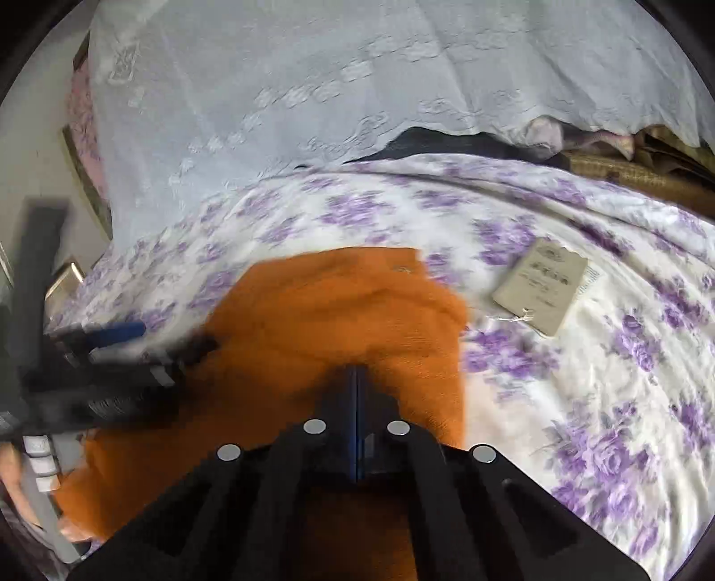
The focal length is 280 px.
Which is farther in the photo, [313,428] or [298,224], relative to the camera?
[298,224]

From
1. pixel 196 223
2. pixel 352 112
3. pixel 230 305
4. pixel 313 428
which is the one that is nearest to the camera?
pixel 313 428

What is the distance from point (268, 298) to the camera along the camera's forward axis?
15.4cm

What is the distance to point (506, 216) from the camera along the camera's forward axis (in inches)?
8.79

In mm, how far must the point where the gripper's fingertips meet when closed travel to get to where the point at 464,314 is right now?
65

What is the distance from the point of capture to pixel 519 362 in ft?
0.425

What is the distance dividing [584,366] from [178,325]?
324mm

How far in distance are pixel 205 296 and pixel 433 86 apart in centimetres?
45.1

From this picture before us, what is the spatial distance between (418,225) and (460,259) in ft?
0.202

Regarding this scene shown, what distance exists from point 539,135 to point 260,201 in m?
0.462

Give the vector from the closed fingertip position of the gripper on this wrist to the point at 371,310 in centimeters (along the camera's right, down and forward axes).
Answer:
(0.5, -3.4, 0.6)

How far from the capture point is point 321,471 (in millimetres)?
65

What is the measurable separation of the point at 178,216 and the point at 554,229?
2.449ft

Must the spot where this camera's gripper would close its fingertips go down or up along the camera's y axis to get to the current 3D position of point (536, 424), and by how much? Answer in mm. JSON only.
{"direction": "down", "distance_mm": 21}

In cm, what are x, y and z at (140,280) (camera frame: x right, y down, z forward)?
(-40.9, -4.6, 39.0)

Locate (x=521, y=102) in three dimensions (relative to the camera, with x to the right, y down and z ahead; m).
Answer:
(0.255, -0.321, 0.289)

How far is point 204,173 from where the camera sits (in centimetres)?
52.2

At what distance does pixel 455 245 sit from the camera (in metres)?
0.221

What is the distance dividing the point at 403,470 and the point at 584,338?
146mm

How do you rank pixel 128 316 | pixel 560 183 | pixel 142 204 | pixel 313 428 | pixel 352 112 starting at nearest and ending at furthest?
pixel 313 428 < pixel 560 183 < pixel 128 316 < pixel 352 112 < pixel 142 204

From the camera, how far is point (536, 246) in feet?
0.624

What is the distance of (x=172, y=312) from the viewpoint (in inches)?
9.64

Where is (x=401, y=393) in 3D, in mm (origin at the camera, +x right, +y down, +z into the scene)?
(17, 35, 106)

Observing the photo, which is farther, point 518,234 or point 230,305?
point 518,234

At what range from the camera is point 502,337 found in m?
0.144

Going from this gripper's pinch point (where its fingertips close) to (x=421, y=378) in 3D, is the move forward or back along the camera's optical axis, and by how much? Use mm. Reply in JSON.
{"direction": "back", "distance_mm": 19}

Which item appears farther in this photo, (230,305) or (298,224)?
(298,224)
